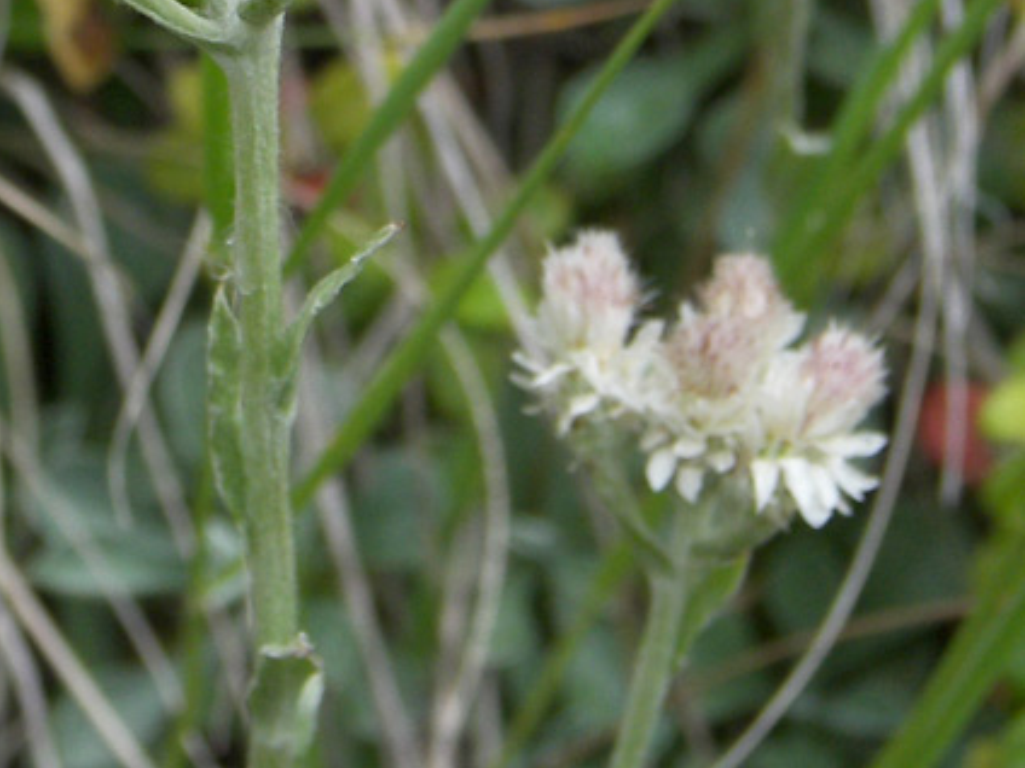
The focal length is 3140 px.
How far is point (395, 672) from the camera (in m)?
0.255
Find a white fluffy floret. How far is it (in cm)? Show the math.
Position in the image: (707, 385)
Edge pixels: (537, 312), (876, 452)
Apparent size = sqrt((876 - 537)^2 + (452 - 312)^2) = 367 px
Actual size ≈ 2.1 cm
Depth = focal length * actual size / apparent size = 3140 * 2.1 / 367 = 18.0 cm
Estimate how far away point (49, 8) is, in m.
0.258
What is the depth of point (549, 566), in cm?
25.2
